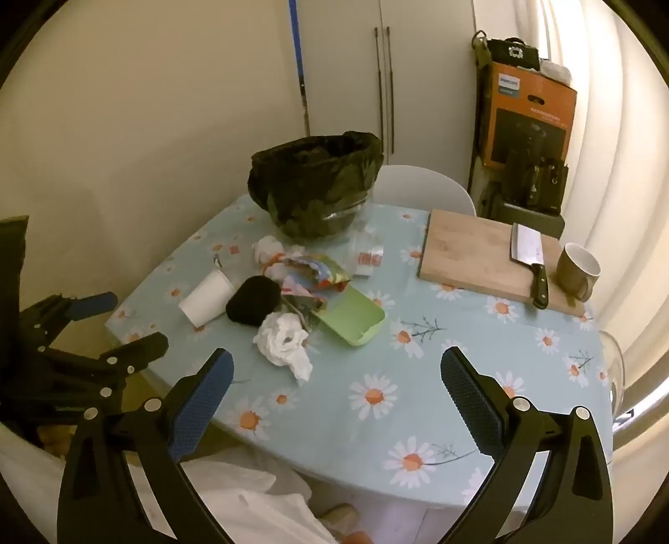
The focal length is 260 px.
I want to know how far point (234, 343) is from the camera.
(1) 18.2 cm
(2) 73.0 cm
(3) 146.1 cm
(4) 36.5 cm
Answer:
(4)
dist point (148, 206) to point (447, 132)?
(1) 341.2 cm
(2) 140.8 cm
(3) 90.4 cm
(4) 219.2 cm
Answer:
(2)
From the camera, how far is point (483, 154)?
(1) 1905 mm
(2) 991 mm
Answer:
(2)
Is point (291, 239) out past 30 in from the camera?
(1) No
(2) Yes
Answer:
(1)
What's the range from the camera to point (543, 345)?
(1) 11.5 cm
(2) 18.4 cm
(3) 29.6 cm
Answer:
(3)
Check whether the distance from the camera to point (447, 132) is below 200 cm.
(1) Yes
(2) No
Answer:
(1)
